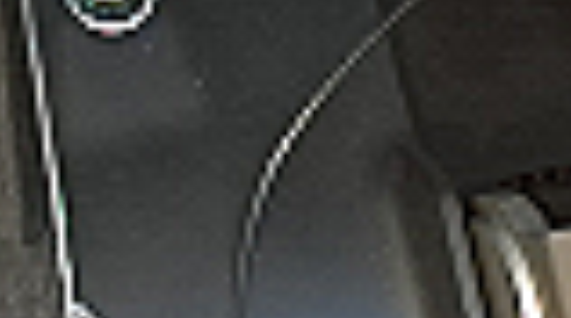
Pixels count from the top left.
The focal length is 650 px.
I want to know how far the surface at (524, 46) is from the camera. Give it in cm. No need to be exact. 50
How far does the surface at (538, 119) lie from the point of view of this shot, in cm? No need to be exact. 48
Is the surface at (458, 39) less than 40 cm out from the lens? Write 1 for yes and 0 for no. 0
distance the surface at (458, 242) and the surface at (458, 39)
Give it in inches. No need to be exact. 8
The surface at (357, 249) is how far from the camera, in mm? 411
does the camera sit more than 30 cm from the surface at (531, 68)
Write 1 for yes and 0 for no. 1
